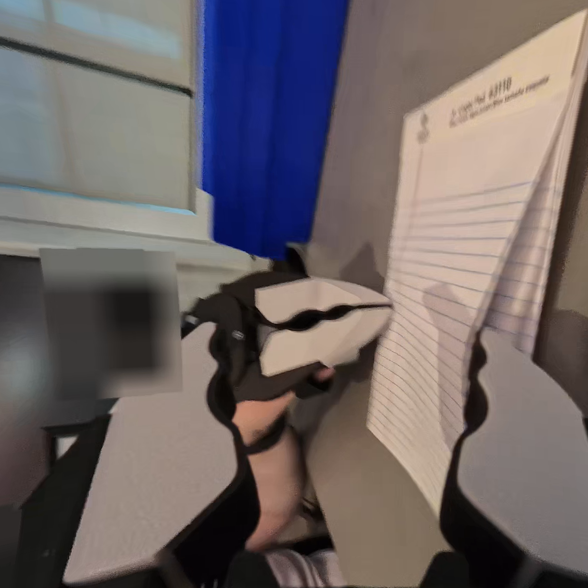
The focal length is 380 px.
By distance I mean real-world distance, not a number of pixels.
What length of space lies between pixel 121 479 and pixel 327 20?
0.38 m

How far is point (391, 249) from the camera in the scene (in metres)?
0.26

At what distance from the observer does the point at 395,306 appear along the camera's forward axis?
0.24 meters

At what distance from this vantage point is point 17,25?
2.48 m

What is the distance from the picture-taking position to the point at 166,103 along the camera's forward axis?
8.888 feet

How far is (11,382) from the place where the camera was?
1.70 m

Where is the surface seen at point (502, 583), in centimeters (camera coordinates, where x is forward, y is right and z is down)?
(5.3, 3.5, 4.9)

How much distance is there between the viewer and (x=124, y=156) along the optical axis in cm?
277.1

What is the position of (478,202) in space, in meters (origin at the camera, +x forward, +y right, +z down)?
(0.167, 0.083, -0.039)

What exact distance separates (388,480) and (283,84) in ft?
1.08

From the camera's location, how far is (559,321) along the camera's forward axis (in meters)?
0.13

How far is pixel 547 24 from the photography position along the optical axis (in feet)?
0.50

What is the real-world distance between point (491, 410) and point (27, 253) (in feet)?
9.19

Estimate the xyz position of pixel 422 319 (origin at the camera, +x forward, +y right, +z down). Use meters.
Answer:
(0.206, 0.073, 0.016)

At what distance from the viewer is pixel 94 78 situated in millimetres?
2607
